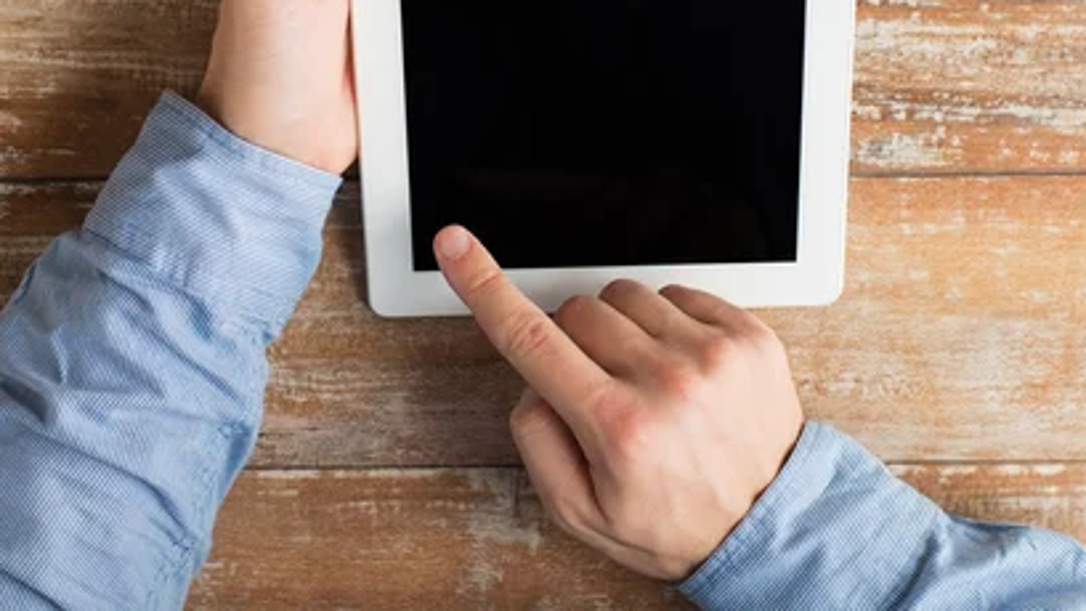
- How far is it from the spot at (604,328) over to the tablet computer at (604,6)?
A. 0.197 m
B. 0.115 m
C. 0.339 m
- B
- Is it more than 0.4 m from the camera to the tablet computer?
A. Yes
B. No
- A
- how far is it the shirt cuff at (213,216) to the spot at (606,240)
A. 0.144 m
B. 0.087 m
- A
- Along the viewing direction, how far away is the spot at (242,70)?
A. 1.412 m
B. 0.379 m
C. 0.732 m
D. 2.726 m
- C
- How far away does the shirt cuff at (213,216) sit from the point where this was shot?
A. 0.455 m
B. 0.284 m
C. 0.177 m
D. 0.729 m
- D
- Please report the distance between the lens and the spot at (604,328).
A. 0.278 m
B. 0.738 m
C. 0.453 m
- B
